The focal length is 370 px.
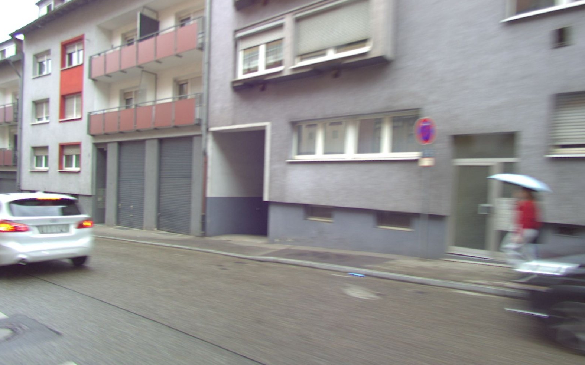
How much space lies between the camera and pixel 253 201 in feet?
50.7

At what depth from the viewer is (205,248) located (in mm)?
11002

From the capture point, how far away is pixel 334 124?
11073 mm

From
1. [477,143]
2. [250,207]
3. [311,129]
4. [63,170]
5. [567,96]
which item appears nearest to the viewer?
[567,96]

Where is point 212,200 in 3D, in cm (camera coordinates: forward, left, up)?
(1361, 298, -64)

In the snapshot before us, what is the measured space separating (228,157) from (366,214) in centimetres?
653

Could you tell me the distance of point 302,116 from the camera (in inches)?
433

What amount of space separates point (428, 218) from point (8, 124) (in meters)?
26.9

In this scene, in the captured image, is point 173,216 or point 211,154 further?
point 173,216

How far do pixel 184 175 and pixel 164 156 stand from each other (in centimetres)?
154

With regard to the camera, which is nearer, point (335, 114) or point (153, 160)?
point (335, 114)

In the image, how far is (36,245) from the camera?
5.95 metres

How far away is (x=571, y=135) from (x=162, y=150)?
13575 mm

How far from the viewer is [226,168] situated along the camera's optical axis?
1412 centimetres

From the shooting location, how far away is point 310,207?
36.4 feet

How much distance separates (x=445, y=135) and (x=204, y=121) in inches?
330

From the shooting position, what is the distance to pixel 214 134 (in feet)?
44.7

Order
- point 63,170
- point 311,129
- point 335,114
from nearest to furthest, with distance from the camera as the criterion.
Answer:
point 335,114 < point 311,129 < point 63,170

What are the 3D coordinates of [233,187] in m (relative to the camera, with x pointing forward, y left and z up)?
(14.49, 2.32, -0.18)

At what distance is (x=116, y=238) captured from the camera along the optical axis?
6.98 m

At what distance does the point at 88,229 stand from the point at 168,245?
5.24m

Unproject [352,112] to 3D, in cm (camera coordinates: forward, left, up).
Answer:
(997, -159, 182)

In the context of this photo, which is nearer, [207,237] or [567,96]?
[567,96]
